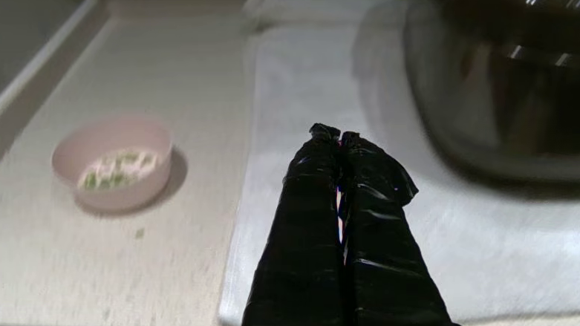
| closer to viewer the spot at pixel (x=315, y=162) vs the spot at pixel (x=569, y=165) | spot at pixel (x=315, y=162) |
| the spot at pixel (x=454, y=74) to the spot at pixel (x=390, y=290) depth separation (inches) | 13 |
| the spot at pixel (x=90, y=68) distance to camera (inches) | 28 |
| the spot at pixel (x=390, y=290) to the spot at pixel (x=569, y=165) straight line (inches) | 15 |
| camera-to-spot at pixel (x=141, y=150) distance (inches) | 21 |
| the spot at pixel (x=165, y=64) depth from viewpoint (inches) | 28 |
